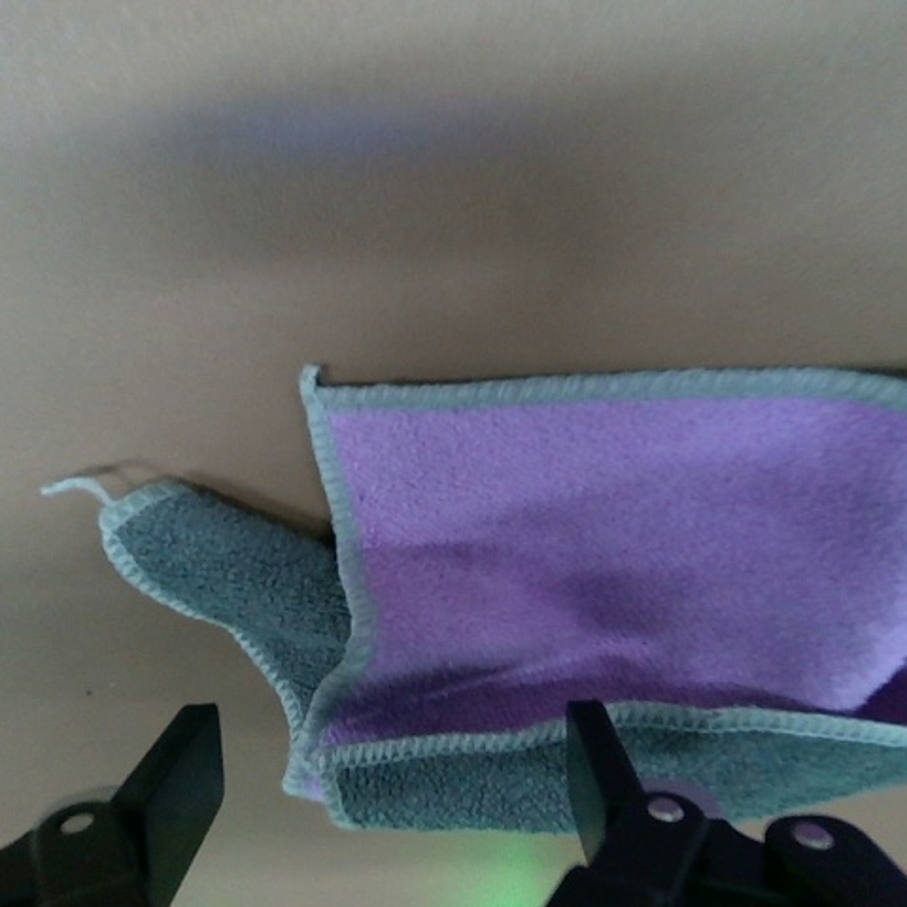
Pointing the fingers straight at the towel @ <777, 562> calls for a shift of 8.6 centimeters to the right and 3.5 centimeters up.
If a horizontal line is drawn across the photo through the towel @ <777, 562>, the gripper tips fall below it.
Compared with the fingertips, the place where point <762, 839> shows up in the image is lower.
